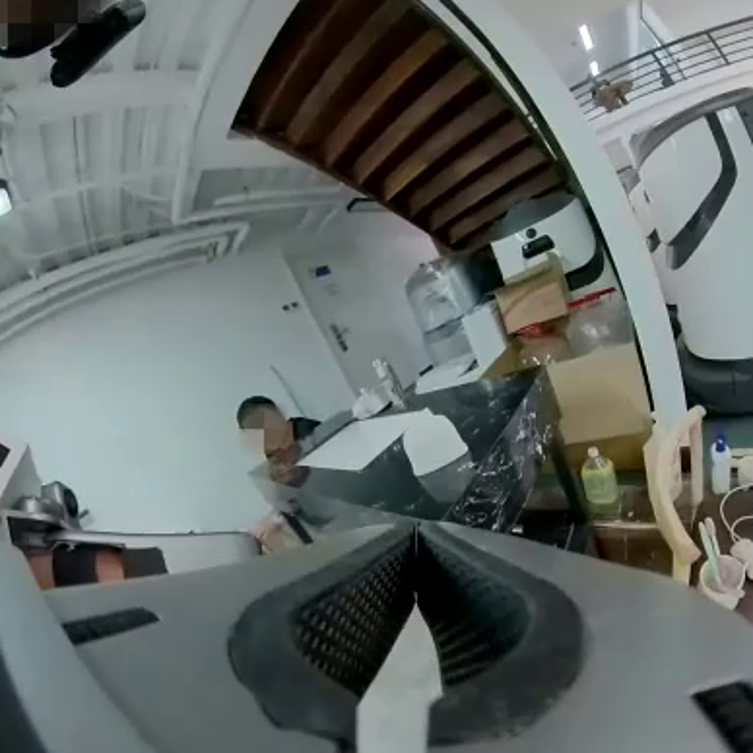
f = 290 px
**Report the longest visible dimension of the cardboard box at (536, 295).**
0.337 m.

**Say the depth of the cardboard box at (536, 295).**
1.266 m.

